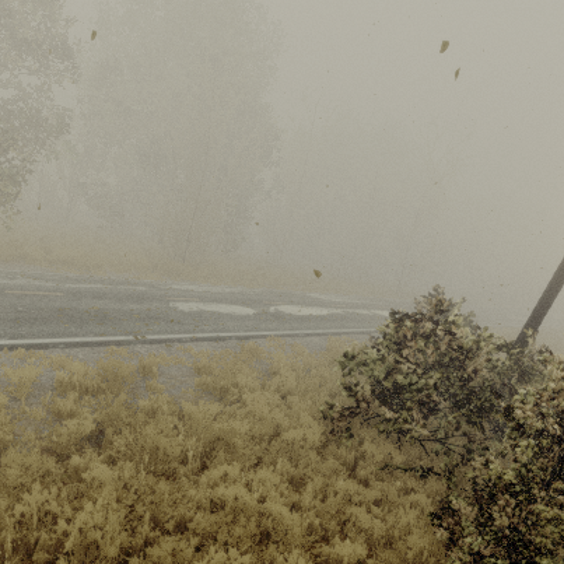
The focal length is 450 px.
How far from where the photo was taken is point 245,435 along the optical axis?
684cm

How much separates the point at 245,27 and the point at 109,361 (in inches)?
1116

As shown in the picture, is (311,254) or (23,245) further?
(311,254)

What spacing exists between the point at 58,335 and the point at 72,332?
0.40m

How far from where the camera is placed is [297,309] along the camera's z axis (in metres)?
19.6

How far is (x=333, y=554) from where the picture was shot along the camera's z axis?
15.9ft

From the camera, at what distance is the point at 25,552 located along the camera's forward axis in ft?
13.8

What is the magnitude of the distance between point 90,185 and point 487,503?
33113 mm

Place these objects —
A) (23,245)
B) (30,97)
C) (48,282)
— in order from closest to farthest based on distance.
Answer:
(48,282) < (23,245) < (30,97)

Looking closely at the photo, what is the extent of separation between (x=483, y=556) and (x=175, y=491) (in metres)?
3.45

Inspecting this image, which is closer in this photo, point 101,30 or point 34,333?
point 34,333

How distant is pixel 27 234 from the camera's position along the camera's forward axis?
24.8 m

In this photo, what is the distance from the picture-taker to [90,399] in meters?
7.31

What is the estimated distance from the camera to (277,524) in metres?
5.12

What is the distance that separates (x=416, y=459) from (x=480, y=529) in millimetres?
3548

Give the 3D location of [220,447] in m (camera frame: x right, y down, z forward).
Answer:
(-0.93, 2.52, 6.51)

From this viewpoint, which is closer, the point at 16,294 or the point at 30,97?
the point at 16,294

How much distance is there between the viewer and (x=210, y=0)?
1121 inches

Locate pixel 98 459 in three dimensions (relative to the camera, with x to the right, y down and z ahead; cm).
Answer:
(-236, 230, 551)

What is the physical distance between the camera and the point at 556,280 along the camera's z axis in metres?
9.19

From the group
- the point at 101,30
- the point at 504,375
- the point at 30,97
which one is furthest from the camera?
the point at 101,30
